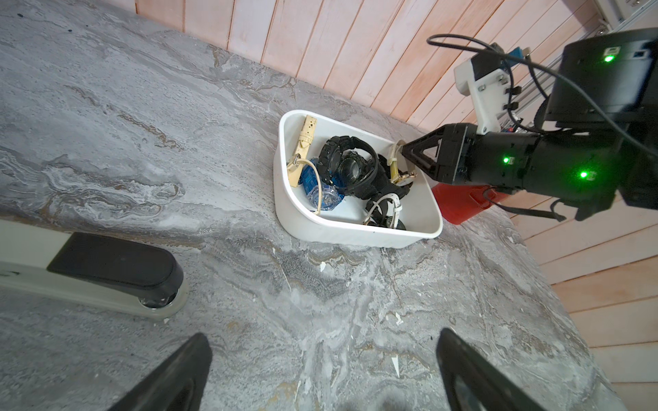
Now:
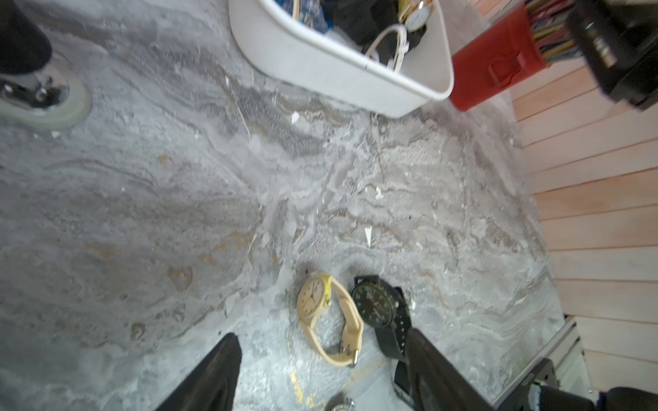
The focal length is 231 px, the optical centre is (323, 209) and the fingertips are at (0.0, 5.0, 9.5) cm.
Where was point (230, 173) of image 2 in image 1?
[278, 326]
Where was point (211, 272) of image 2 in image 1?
out of view
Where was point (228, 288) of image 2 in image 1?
out of view
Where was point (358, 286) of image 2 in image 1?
out of view
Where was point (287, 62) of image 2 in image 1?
[314, 235]
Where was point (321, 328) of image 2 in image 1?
out of view
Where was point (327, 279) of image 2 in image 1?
out of view
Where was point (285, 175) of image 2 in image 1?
[319, 319]
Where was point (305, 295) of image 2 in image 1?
out of view
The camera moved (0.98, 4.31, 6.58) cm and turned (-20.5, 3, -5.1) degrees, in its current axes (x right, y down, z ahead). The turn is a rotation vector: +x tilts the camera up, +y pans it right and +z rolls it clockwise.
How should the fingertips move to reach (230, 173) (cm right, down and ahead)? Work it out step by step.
In image 1: (278, 326)
Lens distortion: small, but non-square pixels can throw off triangulation
Depth ≈ 17.7 cm
Right of the camera ≈ -7.1 cm
Down from the camera ≈ -2.6 cm
From the fingertips = (right, down, depth) - fingertips = (-7.1, -2.6, 17.7) - (0.0, 5.0, 9.5) = (-7.1, -7.6, 8.2) cm
Would closing now pinch that exact spot? no
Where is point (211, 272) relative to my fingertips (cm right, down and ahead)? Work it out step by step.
In image 1: out of view, so can't triangulate
Depth ≈ 15.8 cm
Right of the camera ≈ -7.7 cm
Down from the camera ≈ 4.0 cm
From the fingertips = (right, down, depth) - fingertips = (-7.7, 4.0, 15.8) - (0.0, 5.0, 9.5) = (-7.7, -1.0, 6.3) cm
Would closing now pinch that exact spot? no
